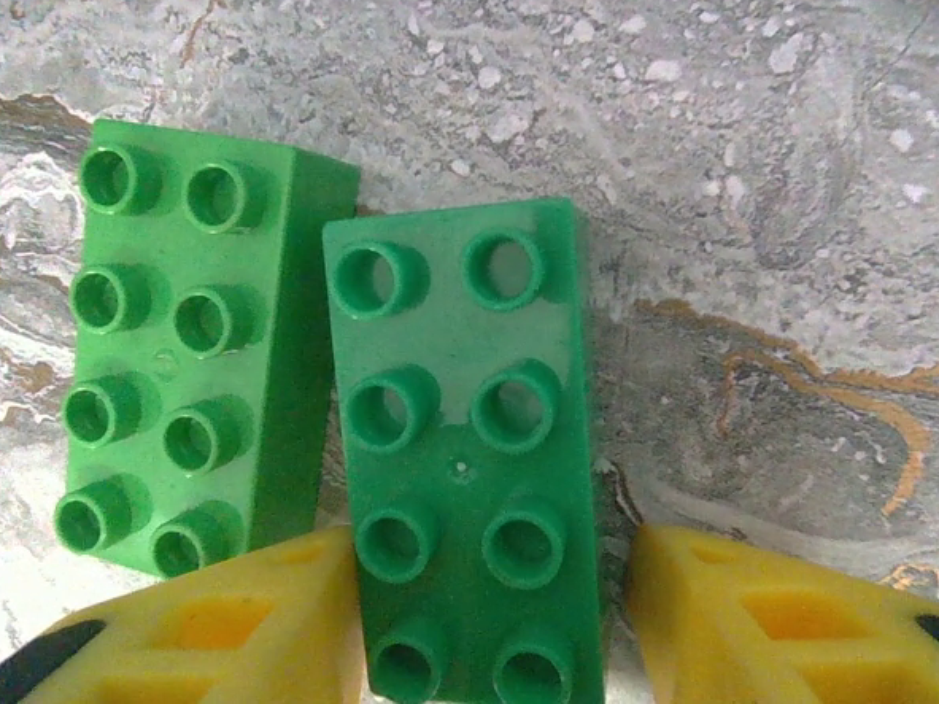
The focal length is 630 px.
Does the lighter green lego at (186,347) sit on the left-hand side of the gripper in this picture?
yes
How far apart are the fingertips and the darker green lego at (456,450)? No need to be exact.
The fingertips are 1 in from the darker green lego at (456,450).
